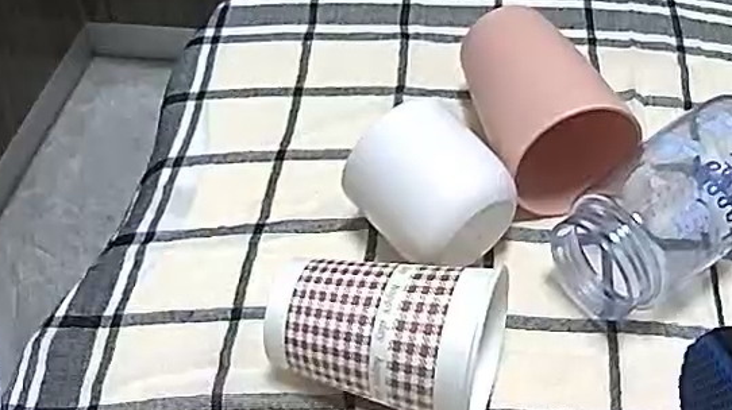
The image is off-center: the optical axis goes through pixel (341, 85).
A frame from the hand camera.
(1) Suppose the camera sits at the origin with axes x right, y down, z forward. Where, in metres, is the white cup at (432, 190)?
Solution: (0.044, 0.042, 0.372)
